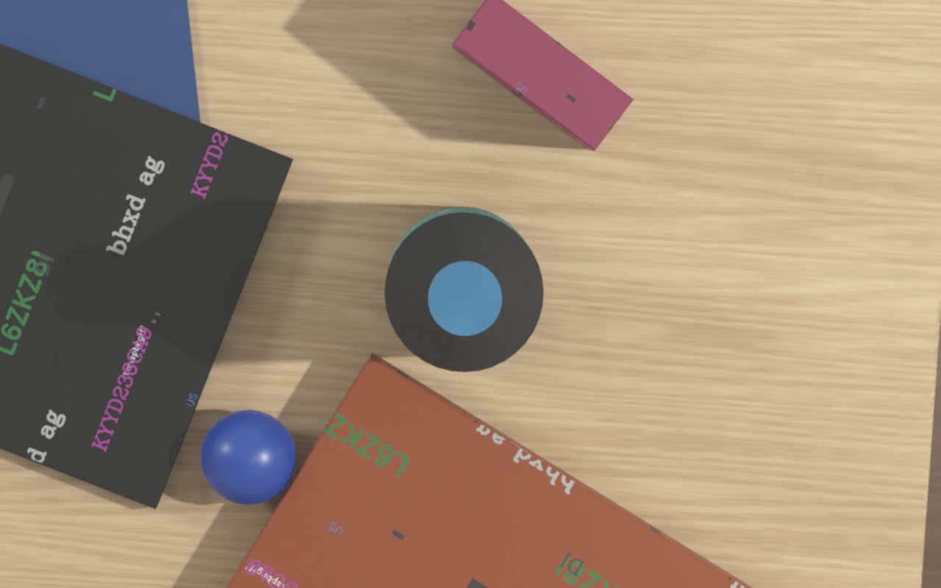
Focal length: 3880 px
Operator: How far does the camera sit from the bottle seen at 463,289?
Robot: 157 centimeters
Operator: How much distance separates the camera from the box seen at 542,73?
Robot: 166 centimeters
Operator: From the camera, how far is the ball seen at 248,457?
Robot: 172 centimeters
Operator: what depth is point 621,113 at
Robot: 167 centimeters
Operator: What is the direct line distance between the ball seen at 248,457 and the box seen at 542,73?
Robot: 22 centimeters
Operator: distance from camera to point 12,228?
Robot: 174 centimeters
